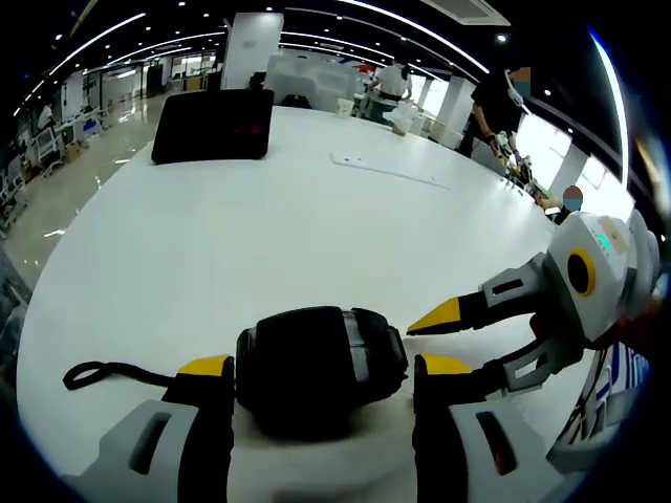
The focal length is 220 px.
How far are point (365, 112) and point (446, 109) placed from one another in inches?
156.65

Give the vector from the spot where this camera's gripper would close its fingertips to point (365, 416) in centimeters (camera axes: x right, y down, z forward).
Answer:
(2.3, 5.9, 1.5)

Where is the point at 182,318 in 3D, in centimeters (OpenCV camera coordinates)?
(-12.1, 5.0, 14.8)

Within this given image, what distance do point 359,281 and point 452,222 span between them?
257 mm

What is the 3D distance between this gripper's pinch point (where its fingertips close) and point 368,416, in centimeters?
6.7

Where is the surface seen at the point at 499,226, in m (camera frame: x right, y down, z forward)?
(0.427, -0.075, 0.435)

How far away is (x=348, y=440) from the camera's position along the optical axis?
0.380 ft

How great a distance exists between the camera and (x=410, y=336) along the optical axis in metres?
0.185

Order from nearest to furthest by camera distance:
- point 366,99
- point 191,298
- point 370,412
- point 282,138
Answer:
point 370,412 → point 191,298 → point 282,138 → point 366,99

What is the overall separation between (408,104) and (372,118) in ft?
6.872

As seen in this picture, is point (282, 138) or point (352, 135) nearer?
point (282, 138)

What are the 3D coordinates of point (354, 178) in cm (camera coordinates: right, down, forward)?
(4.4, -13.9, 37.7)

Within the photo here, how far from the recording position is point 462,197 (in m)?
0.483

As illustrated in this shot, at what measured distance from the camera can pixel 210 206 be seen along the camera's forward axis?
9.65 inches

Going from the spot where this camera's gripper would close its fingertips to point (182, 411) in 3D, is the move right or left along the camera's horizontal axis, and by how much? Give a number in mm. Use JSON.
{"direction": "left", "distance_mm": 55}

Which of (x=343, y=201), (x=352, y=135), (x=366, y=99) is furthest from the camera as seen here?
(x=366, y=99)

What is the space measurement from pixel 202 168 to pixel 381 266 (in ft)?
1.053

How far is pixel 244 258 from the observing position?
0.206 metres

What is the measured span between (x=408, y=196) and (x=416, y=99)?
693.9cm

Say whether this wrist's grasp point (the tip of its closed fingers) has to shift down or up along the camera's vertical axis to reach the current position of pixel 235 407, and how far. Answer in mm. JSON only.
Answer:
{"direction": "down", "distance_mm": 43}

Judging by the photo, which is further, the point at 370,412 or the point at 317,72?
the point at 317,72

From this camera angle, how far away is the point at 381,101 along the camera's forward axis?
2268 mm

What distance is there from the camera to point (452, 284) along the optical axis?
0.805 ft

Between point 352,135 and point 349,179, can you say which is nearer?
point 349,179

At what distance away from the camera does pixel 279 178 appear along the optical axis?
32.3 centimetres

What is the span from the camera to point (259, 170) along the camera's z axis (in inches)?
13.01

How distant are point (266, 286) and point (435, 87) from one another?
7149mm
